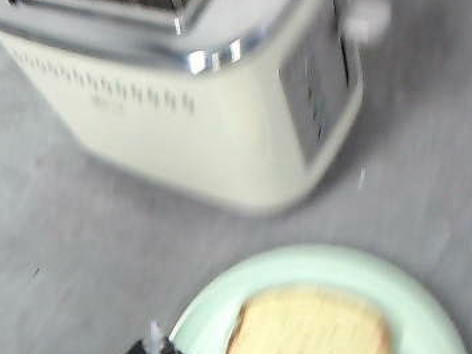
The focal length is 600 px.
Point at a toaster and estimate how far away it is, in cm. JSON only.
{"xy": [202, 72], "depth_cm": 34.6}
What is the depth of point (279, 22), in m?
0.337
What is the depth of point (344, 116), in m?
0.454
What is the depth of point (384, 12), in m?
0.374
